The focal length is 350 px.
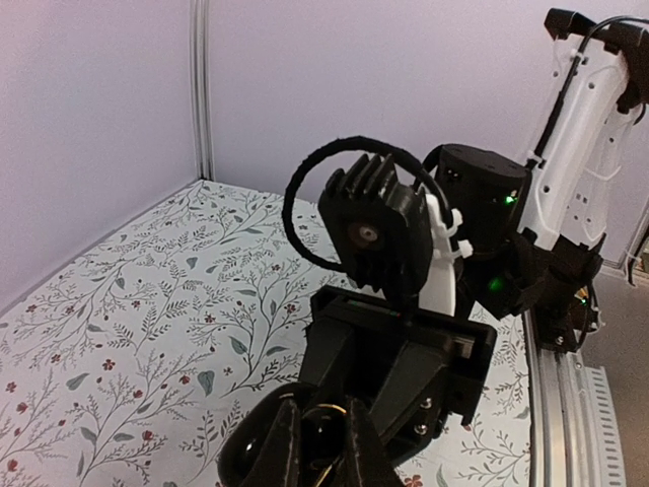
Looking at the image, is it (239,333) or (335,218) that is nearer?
(335,218)

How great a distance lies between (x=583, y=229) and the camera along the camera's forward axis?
34.1cm

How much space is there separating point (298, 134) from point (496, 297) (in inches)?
22.77

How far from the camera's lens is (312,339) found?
0.157m

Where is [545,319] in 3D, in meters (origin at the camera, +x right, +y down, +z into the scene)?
(0.325, 0.117, 0.423)

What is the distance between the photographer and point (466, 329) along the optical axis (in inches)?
6.00

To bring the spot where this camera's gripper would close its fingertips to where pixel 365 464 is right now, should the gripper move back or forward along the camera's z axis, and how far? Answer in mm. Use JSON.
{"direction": "back", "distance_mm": 33}

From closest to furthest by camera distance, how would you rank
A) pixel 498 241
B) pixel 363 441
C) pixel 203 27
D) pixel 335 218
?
pixel 363 441 → pixel 335 218 → pixel 498 241 → pixel 203 27

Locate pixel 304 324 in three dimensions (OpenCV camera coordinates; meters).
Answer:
(-0.021, 0.107, 0.424)

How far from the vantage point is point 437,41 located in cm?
52.9

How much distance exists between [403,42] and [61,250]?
2.340 feet

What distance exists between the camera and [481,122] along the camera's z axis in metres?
0.570

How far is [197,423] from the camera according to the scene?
295mm

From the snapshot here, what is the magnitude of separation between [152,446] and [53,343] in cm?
21.2

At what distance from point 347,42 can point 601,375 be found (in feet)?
2.293

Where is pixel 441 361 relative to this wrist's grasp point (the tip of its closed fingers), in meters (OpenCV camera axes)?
(0.051, 0.001, 0.042)

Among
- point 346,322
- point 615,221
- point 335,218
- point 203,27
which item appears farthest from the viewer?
point 203,27

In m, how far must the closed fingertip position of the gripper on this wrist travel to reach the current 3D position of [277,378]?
0.281

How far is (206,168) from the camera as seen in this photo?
83.2 cm

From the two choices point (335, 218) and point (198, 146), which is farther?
point (198, 146)

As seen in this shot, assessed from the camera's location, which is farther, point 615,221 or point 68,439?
point 615,221

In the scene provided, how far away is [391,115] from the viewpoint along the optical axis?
627 mm

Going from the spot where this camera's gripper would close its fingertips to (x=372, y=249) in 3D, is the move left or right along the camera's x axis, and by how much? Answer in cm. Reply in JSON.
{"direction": "right", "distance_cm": 1.9}

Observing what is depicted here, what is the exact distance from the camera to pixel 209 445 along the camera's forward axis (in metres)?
0.276

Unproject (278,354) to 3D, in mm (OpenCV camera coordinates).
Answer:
(-49, 133, 380)

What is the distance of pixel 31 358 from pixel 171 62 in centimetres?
61.8

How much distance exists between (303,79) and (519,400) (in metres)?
0.660
